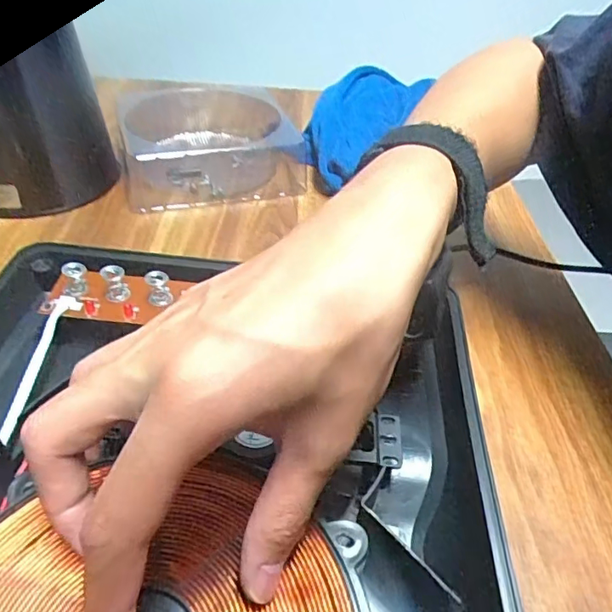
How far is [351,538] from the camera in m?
0.213

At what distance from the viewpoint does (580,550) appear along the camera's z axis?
0.869 ft

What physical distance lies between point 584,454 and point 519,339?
3.75 inches

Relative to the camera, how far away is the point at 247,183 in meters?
0.548

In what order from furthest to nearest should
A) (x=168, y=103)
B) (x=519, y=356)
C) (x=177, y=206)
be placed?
1. (x=168, y=103)
2. (x=177, y=206)
3. (x=519, y=356)

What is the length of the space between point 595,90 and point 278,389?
0.772ft

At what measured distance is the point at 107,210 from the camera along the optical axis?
0.484 m

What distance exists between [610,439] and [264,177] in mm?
387

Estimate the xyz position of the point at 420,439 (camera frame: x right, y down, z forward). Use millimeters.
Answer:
(60, 70, 279)

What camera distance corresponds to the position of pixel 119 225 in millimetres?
469

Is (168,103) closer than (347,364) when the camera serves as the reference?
No

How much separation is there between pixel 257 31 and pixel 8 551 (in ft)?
1.937

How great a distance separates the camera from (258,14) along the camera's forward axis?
57.3 cm

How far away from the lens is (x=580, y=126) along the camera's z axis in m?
0.285

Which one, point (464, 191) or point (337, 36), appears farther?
point (337, 36)

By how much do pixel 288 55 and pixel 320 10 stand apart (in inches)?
5.56

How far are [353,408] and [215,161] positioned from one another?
0.409 m

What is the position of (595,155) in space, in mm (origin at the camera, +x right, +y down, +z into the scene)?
(160, -83, 291)

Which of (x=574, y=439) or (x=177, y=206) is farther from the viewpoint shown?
(x=177, y=206)

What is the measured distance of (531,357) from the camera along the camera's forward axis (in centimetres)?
36.5

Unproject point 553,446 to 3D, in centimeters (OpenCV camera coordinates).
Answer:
(14.7, 8.3, 31.3)

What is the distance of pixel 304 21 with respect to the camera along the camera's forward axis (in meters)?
0.572

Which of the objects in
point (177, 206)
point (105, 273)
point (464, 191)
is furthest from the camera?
point (177, 206)
